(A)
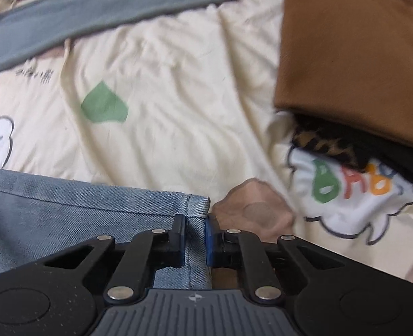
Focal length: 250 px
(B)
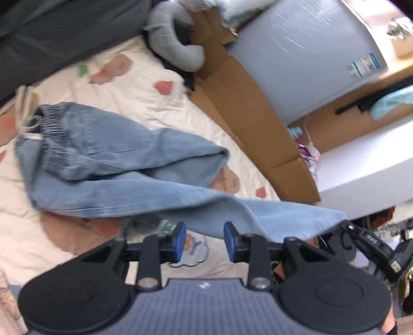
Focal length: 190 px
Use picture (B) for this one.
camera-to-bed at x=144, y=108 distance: 514 mm.
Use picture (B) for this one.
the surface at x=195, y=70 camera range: 640 mm.
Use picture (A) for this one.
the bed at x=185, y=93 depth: 274 mm.
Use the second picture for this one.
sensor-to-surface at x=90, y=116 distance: 356 mm.
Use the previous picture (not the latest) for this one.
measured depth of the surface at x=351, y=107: 204 mm.
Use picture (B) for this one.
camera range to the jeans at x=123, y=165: 364 mm.
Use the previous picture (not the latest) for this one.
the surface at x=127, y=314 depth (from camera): 49 mm.
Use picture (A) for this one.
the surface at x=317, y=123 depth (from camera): 237 mm.
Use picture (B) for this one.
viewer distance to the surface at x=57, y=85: 348 mm.
